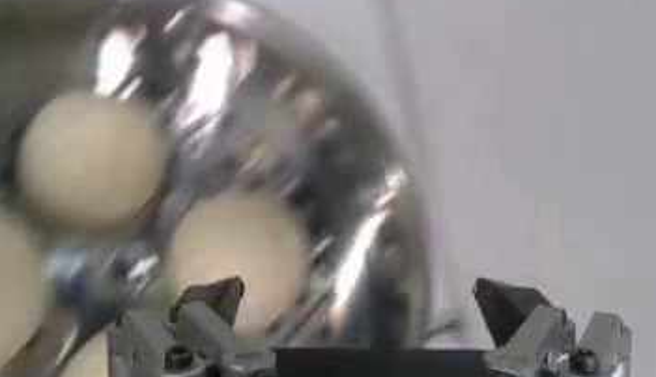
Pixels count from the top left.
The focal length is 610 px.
Prompt: I need to know if the point at (94,237) is closer than 0.59 metres to the camera. (Y/N)
Response: Y.

Prompt: Is the point at (322,195) nearer to the camera than the point at (270,293), or the other way round? Answer in a sentence.
Response: Of the two, the point at (270,293) and the point at (322,195), the one nearest the camera is the point at (270,293).

Prompt: how far is the point at (322,195) from the point at (335,310) in real life
Answer in a sentence.
Response: The point at (335,310) and the point at (322,195) are 0.07 metres apart.

Prompt: How far back from the lens is the point at (335,310)? Answer in a sentence.
Response: Along the camera's viewing axis, the point at (335,310) is 0.35 metres out.

Prompt: For this image, determine the depth of the point at (142,60). Answer in a sentence.
Response: The depth at the point at (142,60) is 0.38 metres.

Prompt: Distance between the point at (270,293) and the point at (363,163) please
Answer in a sentence.
Response: The distance from the point at (270,293) to the point at (363,163) is 0.09 metres.

Prompt: Tell me the distance from the viewpoint to the point at (27,79). Answer in a sentence.
Response: The range from the camera to the point at (27,79) is 0.36 metres.

Prompt: Let me know whether the point at (363,163) is farther from the camera than 0.8 metres. (Y/N)
Response: N.

